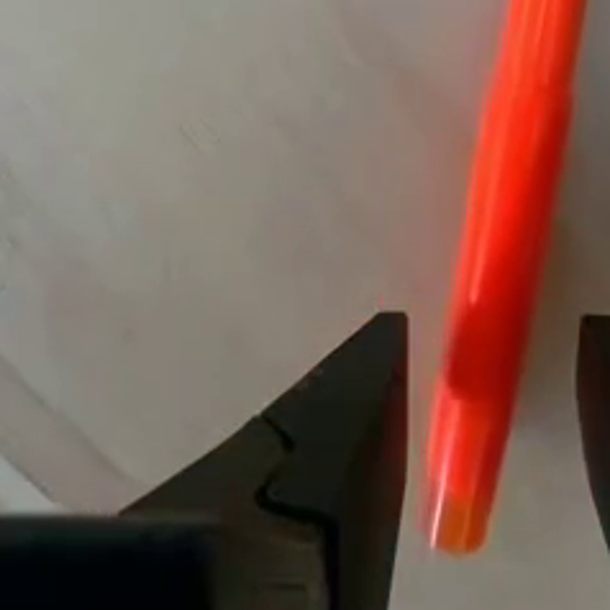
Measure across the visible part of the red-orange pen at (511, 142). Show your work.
True span ≈ 1.1 cm
Endpoints: (481, 137), (562, 152)
Span in pixels = sqrt((562 - 481)^2 + (152 - 137)^2) = 82 px
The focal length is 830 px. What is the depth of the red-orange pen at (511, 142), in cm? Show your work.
Depth = focal length * true span / span in pixels = 830 * 1.1 / 82 = 11.1 cm
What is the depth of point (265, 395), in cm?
12.7
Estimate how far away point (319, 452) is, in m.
0.069
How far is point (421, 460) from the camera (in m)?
0.128
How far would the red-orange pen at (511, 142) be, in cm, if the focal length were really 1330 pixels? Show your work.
Depth = focal length * true span / span in pixels = 1330 * 1.1 / 82 = 17.8 cm
